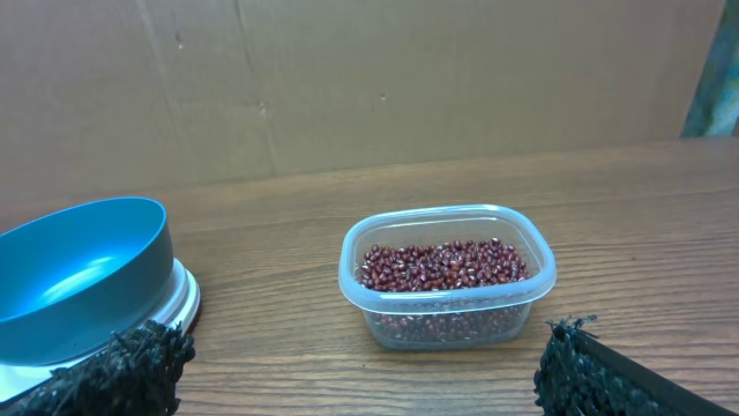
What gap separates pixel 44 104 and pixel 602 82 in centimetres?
87.0

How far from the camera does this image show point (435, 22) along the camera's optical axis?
525 millimetres

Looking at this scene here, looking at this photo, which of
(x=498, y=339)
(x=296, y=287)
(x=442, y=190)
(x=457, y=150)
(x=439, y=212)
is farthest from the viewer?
(x=457, y=150)

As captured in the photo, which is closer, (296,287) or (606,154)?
(296,287)

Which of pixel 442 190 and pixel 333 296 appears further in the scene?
pixel 442 190

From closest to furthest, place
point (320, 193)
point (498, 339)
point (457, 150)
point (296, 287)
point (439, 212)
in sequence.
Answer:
1. point (498, 339)
2. point (439, 212)
3. point (296, 287)
4. point (320, 193)
5. point (457, 150)

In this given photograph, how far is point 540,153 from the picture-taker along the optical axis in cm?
59.9

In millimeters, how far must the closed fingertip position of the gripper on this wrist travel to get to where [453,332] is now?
202

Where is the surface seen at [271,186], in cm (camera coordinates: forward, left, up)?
(60.7, 15.3, 3.2)

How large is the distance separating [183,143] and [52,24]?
23.4 cm

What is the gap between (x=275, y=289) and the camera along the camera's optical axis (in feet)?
1.257

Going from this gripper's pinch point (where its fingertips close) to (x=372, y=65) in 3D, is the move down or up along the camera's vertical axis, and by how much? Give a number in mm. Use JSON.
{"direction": "up", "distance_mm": 244}

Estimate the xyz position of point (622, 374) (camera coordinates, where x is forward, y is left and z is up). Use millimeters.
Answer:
(68, -47, -31)

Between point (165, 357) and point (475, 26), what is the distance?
0.562m

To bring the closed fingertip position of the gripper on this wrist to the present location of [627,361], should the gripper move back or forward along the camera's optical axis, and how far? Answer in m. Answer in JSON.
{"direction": "back", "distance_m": 0.022}

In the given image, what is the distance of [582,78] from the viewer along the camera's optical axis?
21.82 inches

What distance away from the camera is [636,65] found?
543 mm

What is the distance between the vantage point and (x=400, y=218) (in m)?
0.343

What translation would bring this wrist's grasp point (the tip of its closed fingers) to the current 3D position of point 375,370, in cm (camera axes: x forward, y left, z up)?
(19.3, -0.8, -9.1)

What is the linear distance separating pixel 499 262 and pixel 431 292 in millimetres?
89

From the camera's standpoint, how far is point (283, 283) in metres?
0.391

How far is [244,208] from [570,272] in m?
0.428

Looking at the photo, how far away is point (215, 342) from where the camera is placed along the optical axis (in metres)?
0.330

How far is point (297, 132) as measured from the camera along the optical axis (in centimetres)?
60.6

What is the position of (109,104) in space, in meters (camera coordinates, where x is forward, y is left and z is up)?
(0.592, 0.410, 0.162)

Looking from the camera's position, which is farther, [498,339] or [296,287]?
[296,287]

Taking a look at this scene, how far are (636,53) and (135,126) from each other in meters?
0.777
